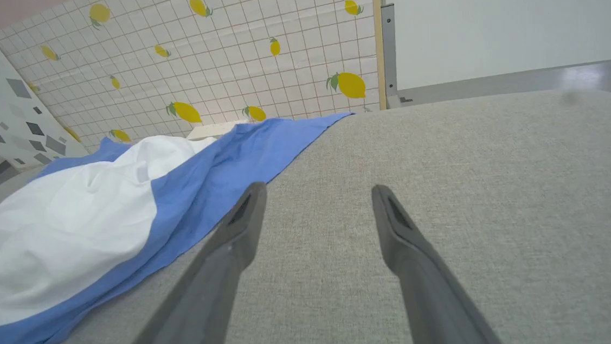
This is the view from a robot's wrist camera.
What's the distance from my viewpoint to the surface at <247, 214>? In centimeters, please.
approx. 8.6 centimeters
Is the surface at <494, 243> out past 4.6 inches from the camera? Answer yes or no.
yes
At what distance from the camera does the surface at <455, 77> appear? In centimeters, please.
approx. 93.9 centimeters
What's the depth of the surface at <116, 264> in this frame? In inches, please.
approx. 7.4 inches
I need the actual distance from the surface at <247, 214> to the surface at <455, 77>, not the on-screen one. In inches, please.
approx. 42.5 inches
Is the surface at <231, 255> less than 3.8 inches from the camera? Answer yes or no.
yes
